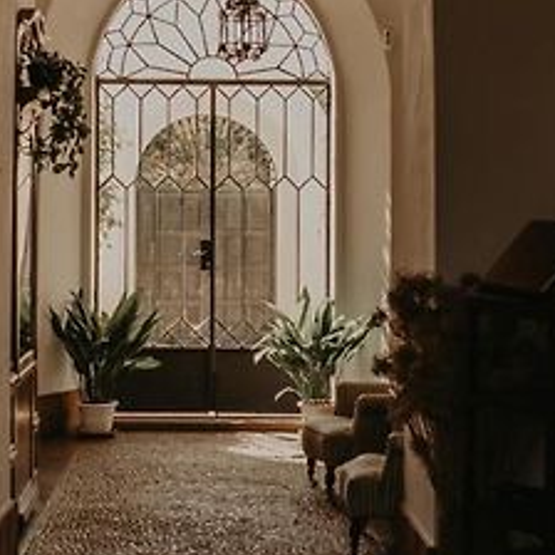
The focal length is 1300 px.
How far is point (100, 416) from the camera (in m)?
8.58
